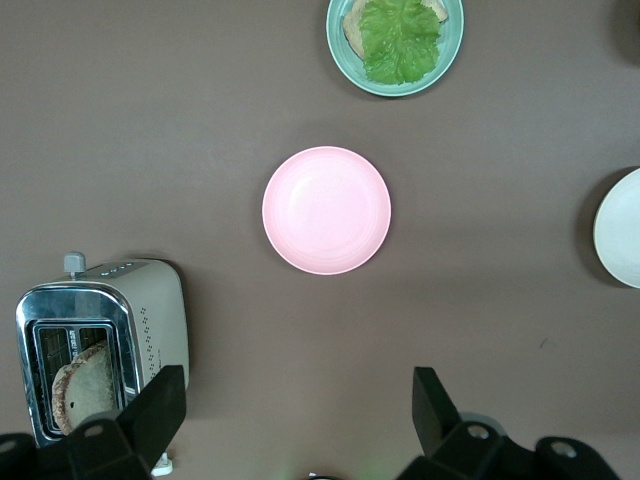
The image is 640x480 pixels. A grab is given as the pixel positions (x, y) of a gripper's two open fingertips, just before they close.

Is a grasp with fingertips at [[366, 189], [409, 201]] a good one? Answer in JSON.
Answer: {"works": false, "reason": "slips"}

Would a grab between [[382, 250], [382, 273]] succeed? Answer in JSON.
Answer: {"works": false, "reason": "misses"}

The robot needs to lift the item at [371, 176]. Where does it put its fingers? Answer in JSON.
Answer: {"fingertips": [[359, 206], [399, 206]]}

